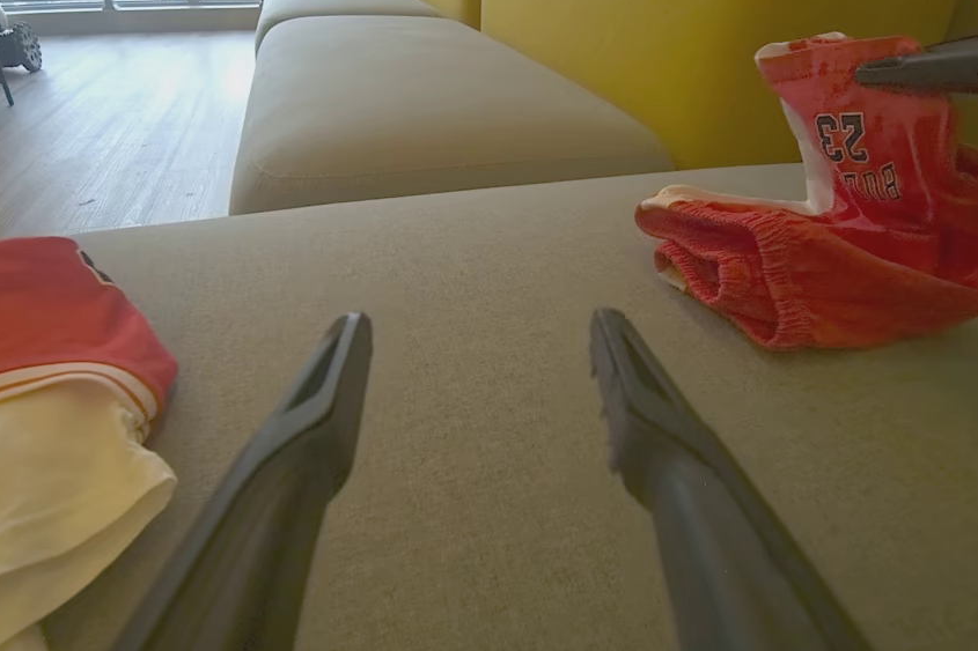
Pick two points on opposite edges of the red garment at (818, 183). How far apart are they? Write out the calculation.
Physical size ≈ 16.7 cm
Opposite edges: (787, 45), (855, 346)
Apparent size = √((855 − 787)² + (346 − 45)²) = 309 px
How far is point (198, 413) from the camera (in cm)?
25.4
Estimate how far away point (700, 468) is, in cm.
7.2
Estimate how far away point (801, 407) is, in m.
0.269
